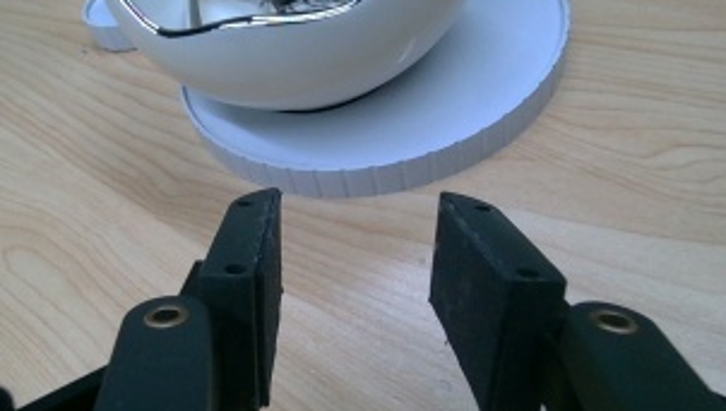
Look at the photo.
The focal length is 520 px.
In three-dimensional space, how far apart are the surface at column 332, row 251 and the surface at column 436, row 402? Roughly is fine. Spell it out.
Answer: six centimetres
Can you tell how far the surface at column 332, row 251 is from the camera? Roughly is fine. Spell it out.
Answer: eighteen centimetres
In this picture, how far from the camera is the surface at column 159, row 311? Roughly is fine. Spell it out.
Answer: seven centimetres
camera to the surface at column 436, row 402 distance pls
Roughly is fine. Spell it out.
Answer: fifteen centimetres
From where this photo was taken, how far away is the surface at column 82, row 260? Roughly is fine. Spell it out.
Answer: nineteen centimetres
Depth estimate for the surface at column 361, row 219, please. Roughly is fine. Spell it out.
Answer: nineteen centimetres
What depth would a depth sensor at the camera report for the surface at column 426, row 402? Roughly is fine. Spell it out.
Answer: fifteen centimetres
